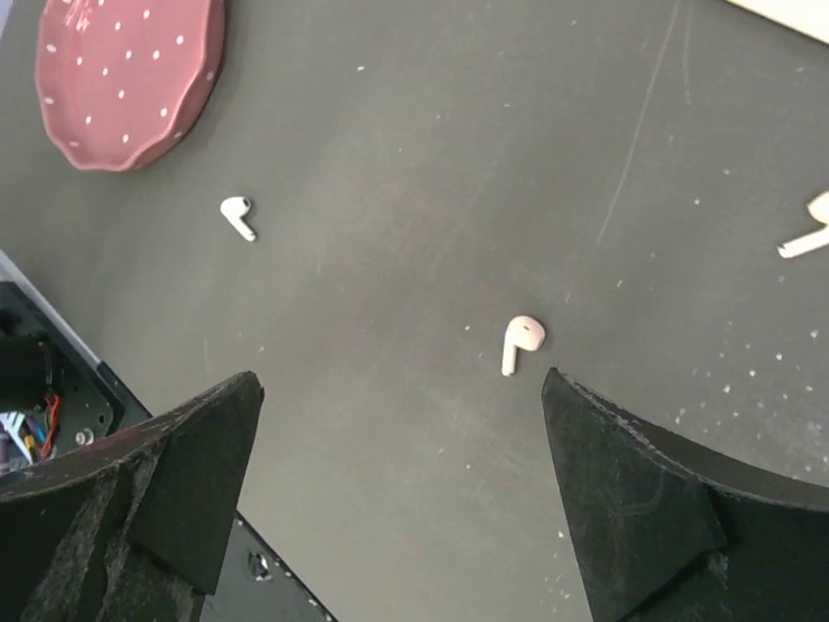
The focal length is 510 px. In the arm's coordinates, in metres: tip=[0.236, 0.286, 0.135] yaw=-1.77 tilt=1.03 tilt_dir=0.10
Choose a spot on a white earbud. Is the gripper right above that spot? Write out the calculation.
White earbud: at (525, 333)
Going straight down, the gripper lands at: (507, 373)
Gap right in the image: about 0.011 m
Gap up in the image: about 0.020 m
Image right, in the arm's axes = (cos(yaw), sin(yaw)) = (cos(-1.77), sin(-1.77)) = (-0.198, -0.980)
Image up, in the arm's axes = (-sin(yaw), cos(yaw)) = (0.980, -0.198)
Move = gap right * image right + gap up * image up = 0.011 * (-0.198, -0.980) + 0.020 * (0.980, -0.198) = (0.017, -0.015) m
Goal = tip + move = (0.236, 0.286) + (0.017, -0.015) = (0.253, 0.271) m
Length of the move = sqrt(0.017^2 + (-0.015)^2) = 0.023 m
Lined up (within 0.02 m)? 0.023 >= 0.02, so no
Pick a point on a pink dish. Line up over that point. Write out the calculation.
Pink dish: at (127, 68)
Going straight down, the gripper lands at: (507, 373)
Gap right in the image: about -0.287 m
Gap up in the image: about 0.227 m
Image right, in the arm's axes = (cos(yaw), sin(yaw)) = (cos(-1.77), sin(-1.77)) = (-0.198, -0.980)
Image up, in the arm's axes = (-sin(yaw), cos(yaw)) = (0.980, -0.198)
Move = gap right * image right + gap up * image up = -0.287 * (-0.198, -0.980) + 0.227 * (0.980, -0.198) = (0.279, 0.236) m
Goal = tip + move = (0.236, 0.286) + (0.279, 0.236) = (0.515, 0.522) m
Length of the move = sqrt(0.279^2 + 0.236^2) = 0.365 m
Lined up before the move (within 0.02 m)? 0.365 >= 0.02, so no
